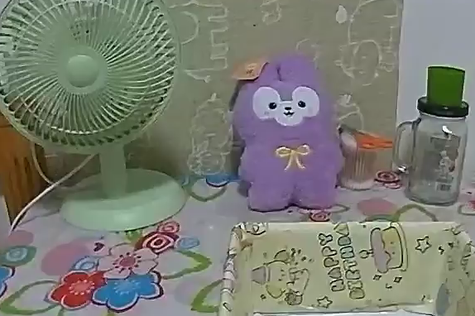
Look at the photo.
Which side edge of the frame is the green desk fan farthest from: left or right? right
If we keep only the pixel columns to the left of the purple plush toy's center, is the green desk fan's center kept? yes
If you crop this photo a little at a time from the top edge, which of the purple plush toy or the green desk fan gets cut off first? the green desk fan
